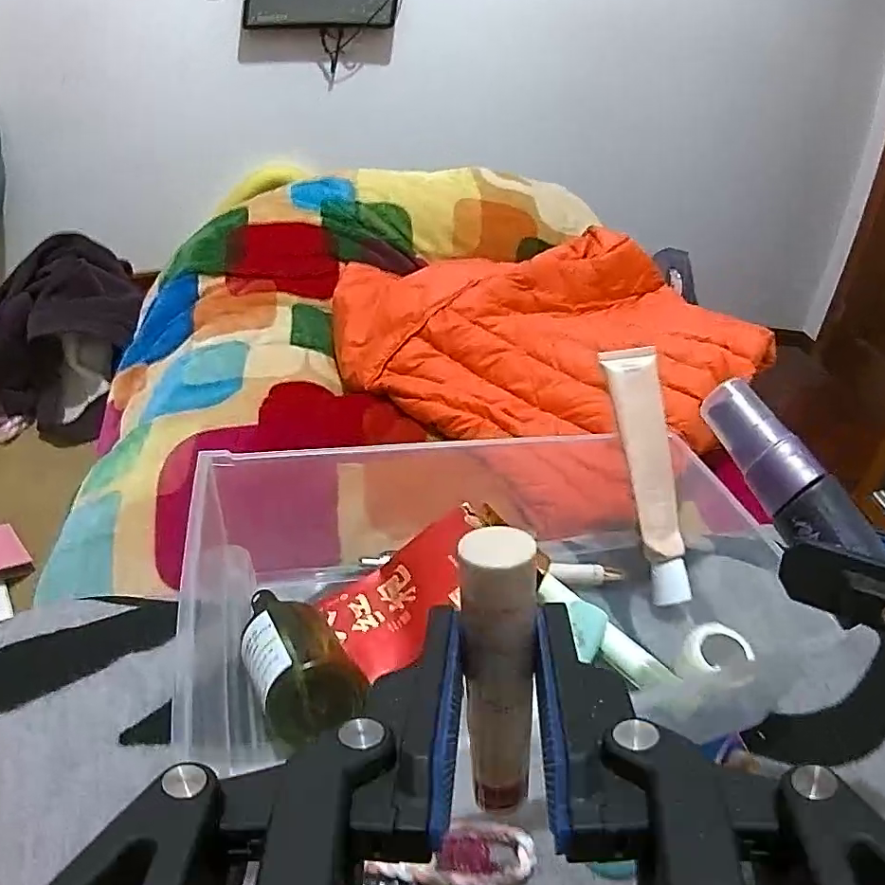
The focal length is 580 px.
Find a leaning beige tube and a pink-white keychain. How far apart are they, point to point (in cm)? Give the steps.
Leaning beige tube: at (640, 472), depth ≈ 30.7 cm
Pink-white keychain: at (483, 851), depth ≈ 18.0 cm
Offset in the image plane ≈ 16.1 cm
Depth offset = 30.7 - 18.0 = 12.7 cm
Total distance = √(offset in the image plane² + depth offset²) = √(16.1² + 12.7²) = 20.5 cm
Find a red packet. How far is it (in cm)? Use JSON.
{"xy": [398, 605], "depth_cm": 26.6}
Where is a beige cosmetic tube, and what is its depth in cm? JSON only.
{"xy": [495, 623], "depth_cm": 11.0}
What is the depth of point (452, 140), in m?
1.47
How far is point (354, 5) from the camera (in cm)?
107.4
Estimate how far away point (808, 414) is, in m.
1.93
